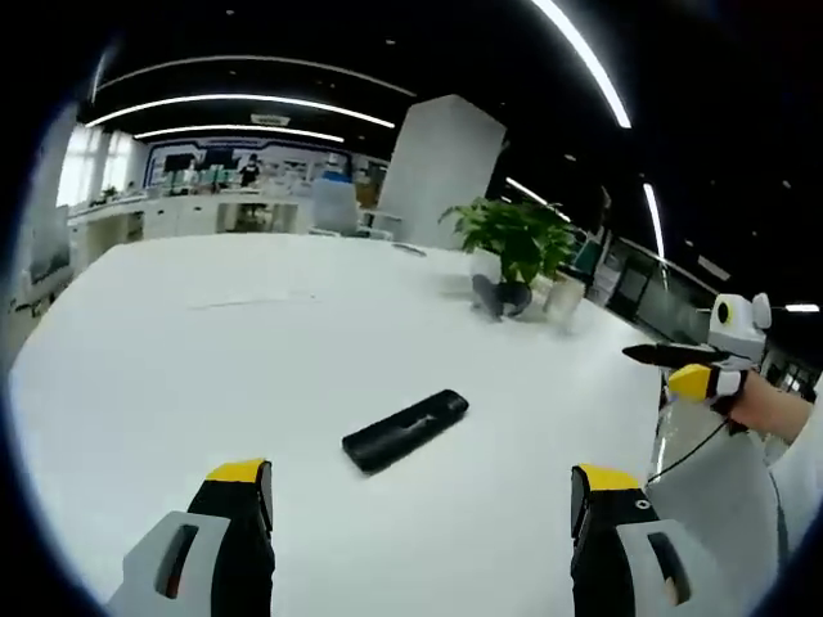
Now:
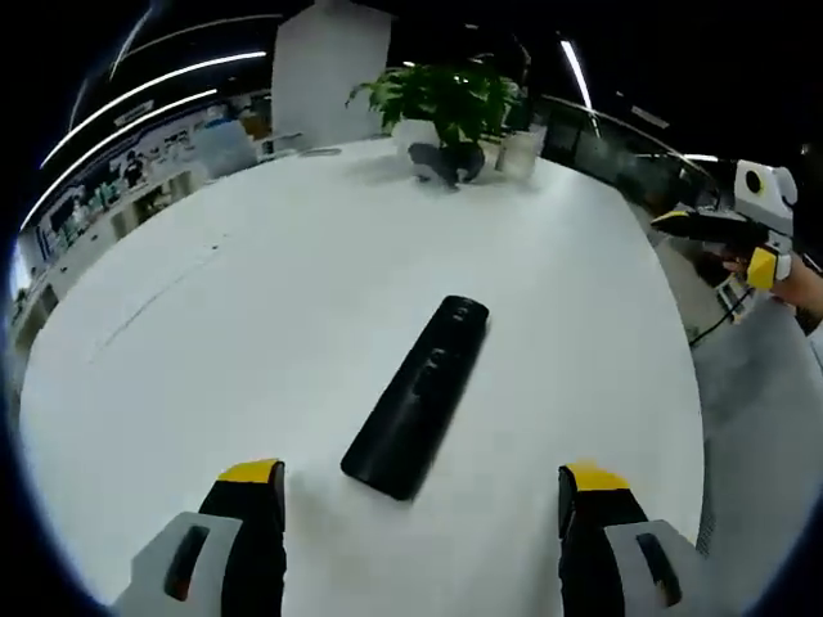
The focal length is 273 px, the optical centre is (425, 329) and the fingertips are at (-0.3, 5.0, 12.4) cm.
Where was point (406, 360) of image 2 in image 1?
[403, 411]
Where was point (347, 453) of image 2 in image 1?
[351, 435]
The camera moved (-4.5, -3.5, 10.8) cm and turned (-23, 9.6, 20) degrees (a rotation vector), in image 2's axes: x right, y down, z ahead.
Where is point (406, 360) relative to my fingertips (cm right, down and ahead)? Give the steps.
Match in image 1: (403, 411)
Lens distortion: too large to triangulate
Depth by eye ≈ 18.0 cm
Right of the camera = (x − centre x) × depth / focal length = (406 − 425) × 18.0 / 273 = -1.3 cm
Down from the camera = (y − centre y) × depth / focal length = (360 − 329) × 18.0 / 273 = 2.0 cm
Offset = (right, down, depth) − fingertips = (-1.3, 2.0, 18.0) − (-0.3, 5.0, 12.4) = (-1.0, -3.0, 5.6) cm
If I closed now, would that point be between the fingertips? no
